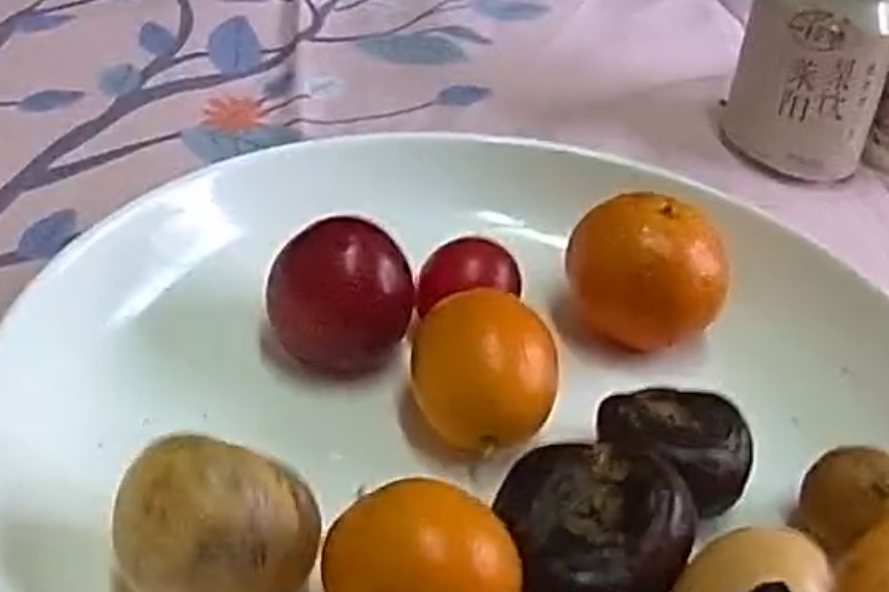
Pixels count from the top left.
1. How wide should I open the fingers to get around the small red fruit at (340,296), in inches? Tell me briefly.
Around 1.5 in, I'd say.
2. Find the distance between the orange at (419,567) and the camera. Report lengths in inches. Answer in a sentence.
The depth is 6.6 in.
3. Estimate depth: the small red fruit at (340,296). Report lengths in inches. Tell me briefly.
Roughly 9.6 in.
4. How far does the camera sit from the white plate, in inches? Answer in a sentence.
It's roughly 9.7 in from the lens.
